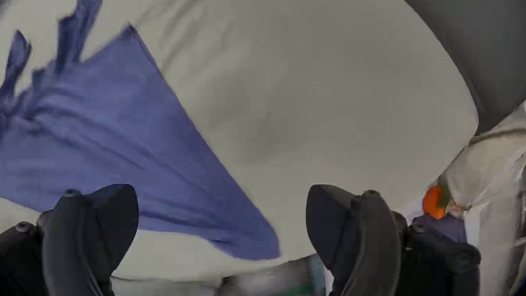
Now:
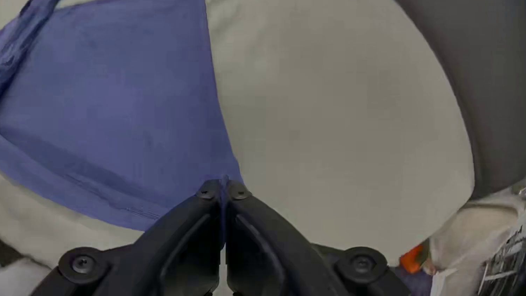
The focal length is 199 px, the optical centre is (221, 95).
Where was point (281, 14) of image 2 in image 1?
[245, 6]
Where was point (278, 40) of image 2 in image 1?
[245, 30]
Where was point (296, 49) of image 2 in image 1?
[262, 34]
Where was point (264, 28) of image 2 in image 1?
[231, 23]
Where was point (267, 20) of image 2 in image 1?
[232, 15]
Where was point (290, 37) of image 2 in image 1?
[256, 25]
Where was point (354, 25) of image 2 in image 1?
out of view
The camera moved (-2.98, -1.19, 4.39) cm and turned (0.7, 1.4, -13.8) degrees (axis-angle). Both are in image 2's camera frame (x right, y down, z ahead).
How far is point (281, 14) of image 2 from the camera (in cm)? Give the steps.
Same point in image 1: (245, 6)
Lens distortion: too large to triangulate
Estimated depth ≈ 32.9 cm
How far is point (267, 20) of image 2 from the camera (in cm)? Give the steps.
Same point in image 1: (232, 15)
Lens distortion: small
Corrected for the turn = (232, 15) rotated by (-0.7, -1.4, 13.8) degrees = (245, 22)
Shift in x = 245 − 267 = -22 px
Pixels from centre = 245 − 221 = 24 px
Depth = (focal length × move right − pixels from centre × move ahead) ÷ shift = (199 × (-2.98) − 24 × 4.39) ÷ (-22) = (-593.02 − 105.36) ÷ (-22) = -698.38 ÷ (-22) = 31.7 cm
